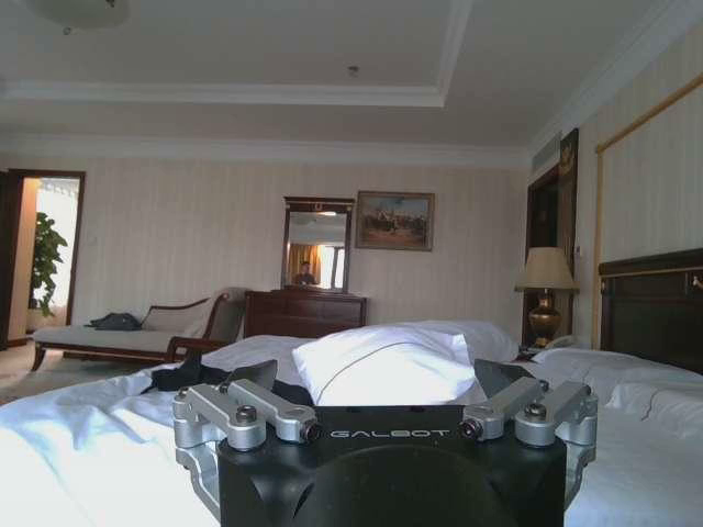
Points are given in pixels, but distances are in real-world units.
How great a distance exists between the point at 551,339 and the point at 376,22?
234.5cm

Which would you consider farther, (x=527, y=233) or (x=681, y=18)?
(x=527, y=233)

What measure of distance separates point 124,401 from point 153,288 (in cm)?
374.3

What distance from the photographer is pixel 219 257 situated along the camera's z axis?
14.504ft

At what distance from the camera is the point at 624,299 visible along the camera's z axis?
2.31 m

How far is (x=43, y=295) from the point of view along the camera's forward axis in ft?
17.21

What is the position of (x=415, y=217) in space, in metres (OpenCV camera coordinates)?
(0.622, -0.498, 4.291)

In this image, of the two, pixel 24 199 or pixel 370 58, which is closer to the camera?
pixel 370 58

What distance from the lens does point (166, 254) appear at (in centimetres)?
445.9

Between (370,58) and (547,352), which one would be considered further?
(370,58)

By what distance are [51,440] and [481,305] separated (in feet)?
12.56

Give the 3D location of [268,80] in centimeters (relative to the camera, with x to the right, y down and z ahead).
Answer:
(-65.9, -146.8, 337.5)

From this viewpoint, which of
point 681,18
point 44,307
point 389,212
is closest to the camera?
point 681,18

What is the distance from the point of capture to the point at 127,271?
447.1 centimetres

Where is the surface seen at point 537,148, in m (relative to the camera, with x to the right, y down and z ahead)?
(1.713, -1.108, 3.995)

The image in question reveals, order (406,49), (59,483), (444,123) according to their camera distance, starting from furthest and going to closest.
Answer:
(444,123)
(406,49)
(59,483)

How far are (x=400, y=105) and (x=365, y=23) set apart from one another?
91.8 centimetres

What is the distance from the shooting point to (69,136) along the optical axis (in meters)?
4.59

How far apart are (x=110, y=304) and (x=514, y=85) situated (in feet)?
13.98

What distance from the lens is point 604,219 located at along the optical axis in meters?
2.65

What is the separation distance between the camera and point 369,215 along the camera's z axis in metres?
4.33

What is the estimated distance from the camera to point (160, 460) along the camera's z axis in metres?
0.81

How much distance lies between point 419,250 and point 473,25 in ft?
7.23
